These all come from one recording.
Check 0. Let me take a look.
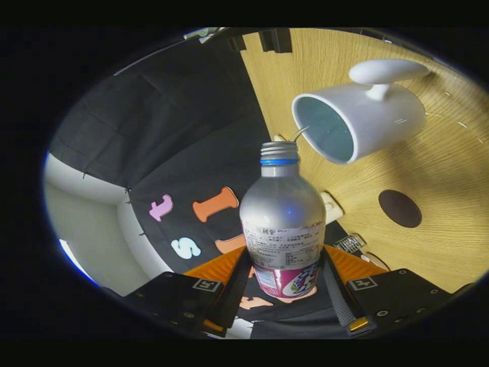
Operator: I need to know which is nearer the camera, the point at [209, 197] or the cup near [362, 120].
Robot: The cup near [362, 120].
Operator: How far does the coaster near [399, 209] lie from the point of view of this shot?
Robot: 13.8 centimetres.
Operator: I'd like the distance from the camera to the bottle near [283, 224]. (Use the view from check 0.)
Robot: 9.3 centimetres.
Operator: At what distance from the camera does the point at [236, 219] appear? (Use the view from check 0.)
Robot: 78.5 centimetres.
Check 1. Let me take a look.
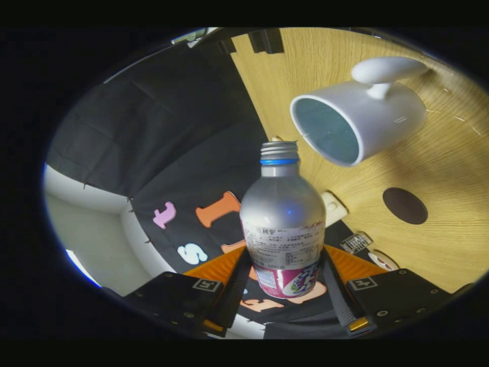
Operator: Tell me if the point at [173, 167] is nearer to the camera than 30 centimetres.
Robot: No.
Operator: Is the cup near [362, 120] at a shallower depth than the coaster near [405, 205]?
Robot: Yes.
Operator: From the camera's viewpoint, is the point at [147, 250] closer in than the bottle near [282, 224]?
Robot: No.
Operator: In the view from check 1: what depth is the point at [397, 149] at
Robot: 10.6 centimetres.
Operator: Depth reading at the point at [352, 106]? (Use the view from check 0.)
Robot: 6.3 centimetres.
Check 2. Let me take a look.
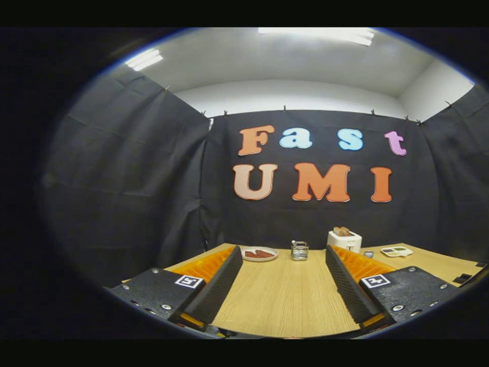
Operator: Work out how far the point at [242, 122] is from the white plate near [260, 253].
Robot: 96.3 centimetres.
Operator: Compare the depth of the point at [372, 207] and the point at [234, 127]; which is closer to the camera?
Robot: The point at [372, 207].
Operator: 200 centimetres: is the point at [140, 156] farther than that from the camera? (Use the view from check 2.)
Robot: No.
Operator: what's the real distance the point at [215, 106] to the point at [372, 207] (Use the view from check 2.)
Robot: 159.7 centimetres.
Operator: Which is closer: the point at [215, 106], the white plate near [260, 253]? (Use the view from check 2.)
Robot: The white plate near [260, 253].
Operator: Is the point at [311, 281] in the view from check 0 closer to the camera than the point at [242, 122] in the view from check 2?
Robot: Yes.
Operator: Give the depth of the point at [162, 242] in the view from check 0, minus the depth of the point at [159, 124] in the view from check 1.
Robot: 24.6 centimetres.
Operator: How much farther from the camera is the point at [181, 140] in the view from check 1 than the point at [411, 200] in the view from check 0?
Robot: 57.0 centimetres.
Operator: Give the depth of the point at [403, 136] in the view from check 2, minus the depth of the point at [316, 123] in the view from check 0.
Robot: 59.8 centimetres.
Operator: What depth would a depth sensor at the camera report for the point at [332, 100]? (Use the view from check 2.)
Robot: 120.2 centimetres.
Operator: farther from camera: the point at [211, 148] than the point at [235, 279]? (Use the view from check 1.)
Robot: Yes.
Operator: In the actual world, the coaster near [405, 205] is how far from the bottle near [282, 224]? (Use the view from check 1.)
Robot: 17.9 centimetres.
